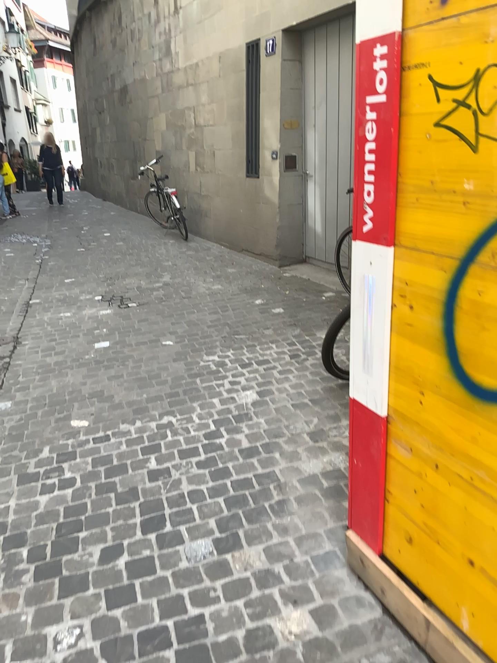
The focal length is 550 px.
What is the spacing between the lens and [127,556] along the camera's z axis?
204cm

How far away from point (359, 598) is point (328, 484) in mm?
606

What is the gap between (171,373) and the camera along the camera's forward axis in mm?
3574

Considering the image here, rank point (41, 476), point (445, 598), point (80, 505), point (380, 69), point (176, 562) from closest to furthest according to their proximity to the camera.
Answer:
point (380, 69), point (445, 598), point (176, 562), point (80, 505), point (41, 476)

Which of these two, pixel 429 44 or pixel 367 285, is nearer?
pixel 429 44

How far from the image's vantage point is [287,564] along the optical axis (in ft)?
6.35

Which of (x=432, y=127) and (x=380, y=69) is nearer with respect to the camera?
(x=432, y=127)

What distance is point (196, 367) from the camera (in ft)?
11.9

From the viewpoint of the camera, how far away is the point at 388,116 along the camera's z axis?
135cm

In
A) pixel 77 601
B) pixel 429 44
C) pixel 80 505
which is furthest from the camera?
pixel 80 505

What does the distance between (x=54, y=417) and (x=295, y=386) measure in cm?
139

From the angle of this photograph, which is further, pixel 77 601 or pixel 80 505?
pixel 80 505

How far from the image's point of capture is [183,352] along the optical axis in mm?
3912

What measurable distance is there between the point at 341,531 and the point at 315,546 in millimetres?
131

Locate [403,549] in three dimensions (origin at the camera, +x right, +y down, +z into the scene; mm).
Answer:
(467, 671, 1646)

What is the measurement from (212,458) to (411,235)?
161cm

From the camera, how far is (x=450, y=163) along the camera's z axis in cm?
122

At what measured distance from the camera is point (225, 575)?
1912mm

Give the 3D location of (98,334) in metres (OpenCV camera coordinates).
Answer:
(-1.19, 0.08, 4.41)

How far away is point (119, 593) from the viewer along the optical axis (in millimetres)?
1868

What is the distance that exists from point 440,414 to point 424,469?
7.5 inches

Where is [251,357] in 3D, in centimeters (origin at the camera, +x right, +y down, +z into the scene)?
(2, 22, 372)

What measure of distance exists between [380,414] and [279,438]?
46.7 inches
